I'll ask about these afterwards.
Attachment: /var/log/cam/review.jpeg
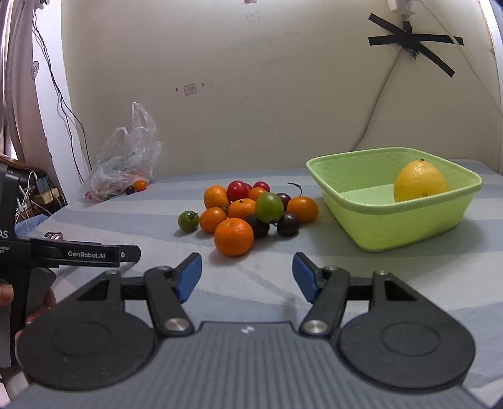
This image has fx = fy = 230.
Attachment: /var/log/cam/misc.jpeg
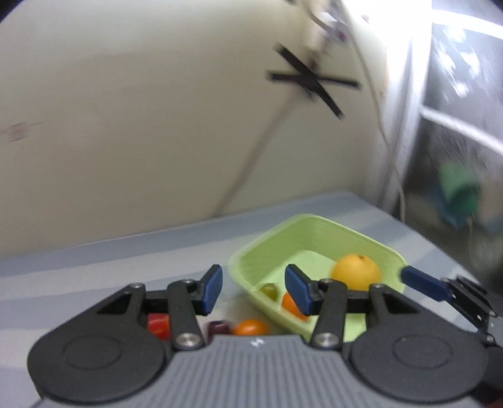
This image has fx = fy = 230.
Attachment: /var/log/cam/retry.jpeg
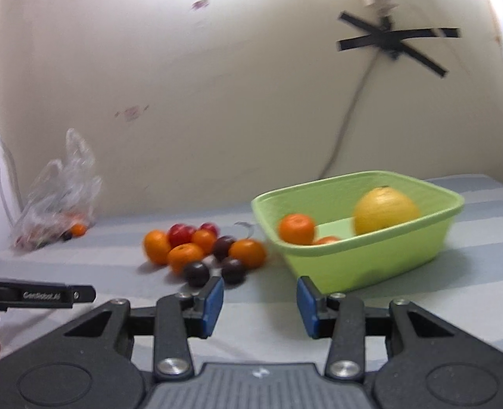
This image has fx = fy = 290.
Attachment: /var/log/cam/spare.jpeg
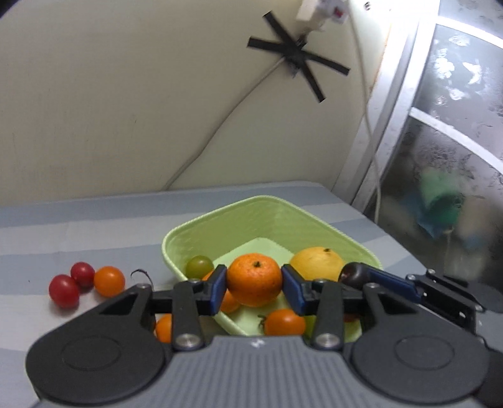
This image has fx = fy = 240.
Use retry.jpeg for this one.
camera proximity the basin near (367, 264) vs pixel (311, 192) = the basin near (367, 264)
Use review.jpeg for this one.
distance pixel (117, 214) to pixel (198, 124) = 28 cm
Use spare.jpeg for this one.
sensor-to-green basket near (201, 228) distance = 22 cm
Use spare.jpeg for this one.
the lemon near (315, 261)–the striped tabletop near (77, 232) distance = 27 cm
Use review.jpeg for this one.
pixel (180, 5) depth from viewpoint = 40 cm
